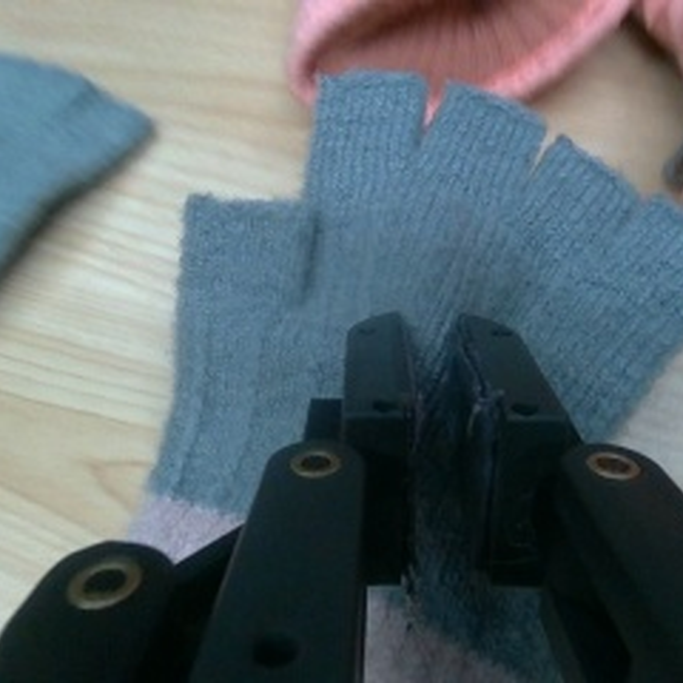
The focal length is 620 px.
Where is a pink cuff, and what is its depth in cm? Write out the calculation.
Pixel: (499, 46)
Opposite edges: (291, 52), (581, 52)
Size in pixels = 581 − 291 = 290 px
Physical size ≈ 7.7 cm
Depth = focal length × physical size ÷ size in pixels = 620 × 7.7 ÷ 290 = 16.5 cm
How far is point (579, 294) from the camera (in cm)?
10.2
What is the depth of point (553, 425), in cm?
6.8
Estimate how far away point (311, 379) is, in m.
0.106
